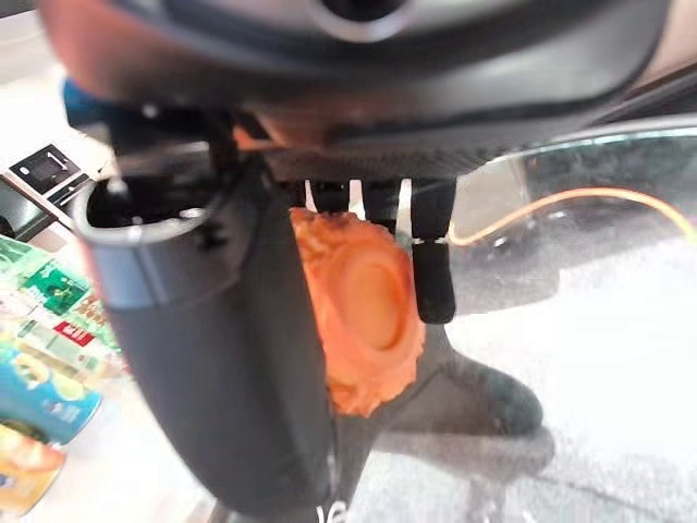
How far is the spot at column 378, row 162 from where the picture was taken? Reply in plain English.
The spot at column 378, row 162 is at a depth of 6.6 centimetres.

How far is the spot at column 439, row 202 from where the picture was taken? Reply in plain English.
The spot at column 439, row 202 is at a depth of 11.9 centimetres.

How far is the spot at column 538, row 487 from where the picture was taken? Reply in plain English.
The spot at column 538, row 487 is at a depth of 11.2 centimetres.

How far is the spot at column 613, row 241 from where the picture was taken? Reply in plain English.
The spot at column 613, row 241 is at a depth of 16.2 centimetres.

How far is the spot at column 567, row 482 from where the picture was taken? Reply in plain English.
The spot at column 567, row 482 is at a depth of 10.9 centimetres.

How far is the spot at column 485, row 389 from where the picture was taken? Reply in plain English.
The spot at column 485, row 389 is at a depth of 14.8 centimetres.

